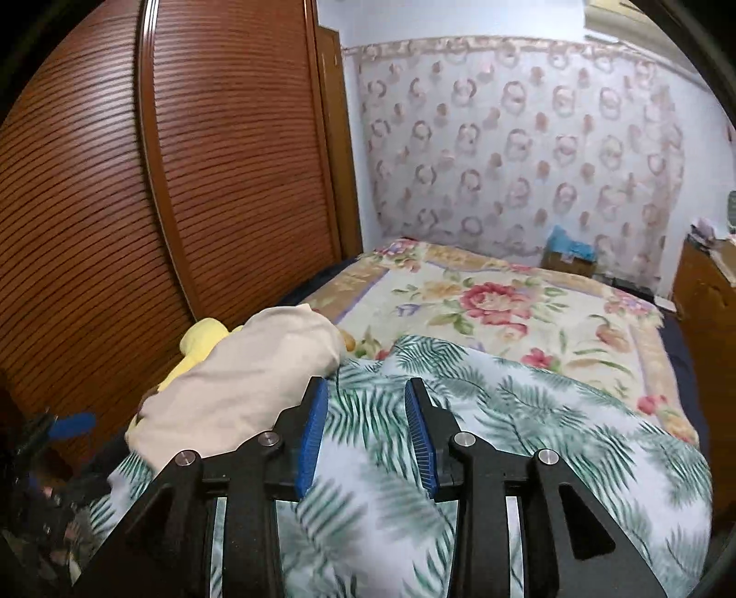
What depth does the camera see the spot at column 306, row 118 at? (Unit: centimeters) 89.7
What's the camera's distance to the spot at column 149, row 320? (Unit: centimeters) 62.8
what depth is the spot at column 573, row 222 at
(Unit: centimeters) 132.6
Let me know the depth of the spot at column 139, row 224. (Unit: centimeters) 54.0
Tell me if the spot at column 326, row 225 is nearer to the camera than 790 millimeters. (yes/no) no
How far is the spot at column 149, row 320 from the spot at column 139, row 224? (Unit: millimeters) 262
